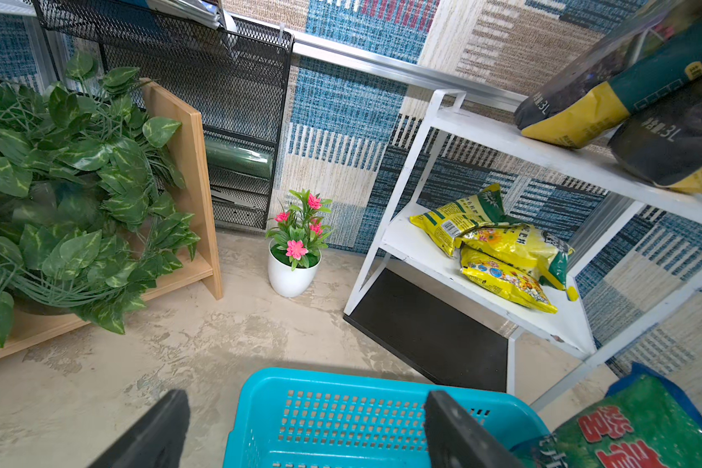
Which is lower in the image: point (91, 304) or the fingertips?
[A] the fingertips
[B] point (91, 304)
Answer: [A]
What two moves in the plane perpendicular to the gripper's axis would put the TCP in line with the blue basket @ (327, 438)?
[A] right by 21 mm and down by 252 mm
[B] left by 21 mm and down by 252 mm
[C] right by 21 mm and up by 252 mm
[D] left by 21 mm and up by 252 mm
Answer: [A]
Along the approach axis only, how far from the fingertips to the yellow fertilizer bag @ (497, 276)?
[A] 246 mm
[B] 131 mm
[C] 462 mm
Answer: [A]
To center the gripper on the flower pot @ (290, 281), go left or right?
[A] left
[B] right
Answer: [A]
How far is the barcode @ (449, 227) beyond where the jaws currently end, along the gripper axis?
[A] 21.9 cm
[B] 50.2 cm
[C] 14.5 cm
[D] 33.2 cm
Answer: [D]
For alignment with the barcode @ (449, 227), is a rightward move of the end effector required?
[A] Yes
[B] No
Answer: [A]
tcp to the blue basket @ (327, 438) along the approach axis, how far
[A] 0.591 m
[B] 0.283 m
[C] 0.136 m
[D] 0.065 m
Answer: [C]
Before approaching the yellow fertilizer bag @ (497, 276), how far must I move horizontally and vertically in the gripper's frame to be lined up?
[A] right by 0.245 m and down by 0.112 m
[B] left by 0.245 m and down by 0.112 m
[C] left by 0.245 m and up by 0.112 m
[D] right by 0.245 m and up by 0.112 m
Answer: [A]
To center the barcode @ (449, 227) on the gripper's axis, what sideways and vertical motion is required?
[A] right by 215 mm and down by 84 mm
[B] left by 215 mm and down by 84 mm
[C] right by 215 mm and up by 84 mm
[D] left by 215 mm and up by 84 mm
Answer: [A]
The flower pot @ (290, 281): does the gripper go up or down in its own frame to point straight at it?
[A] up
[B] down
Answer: [B]
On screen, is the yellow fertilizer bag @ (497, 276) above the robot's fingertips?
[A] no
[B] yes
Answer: [B]
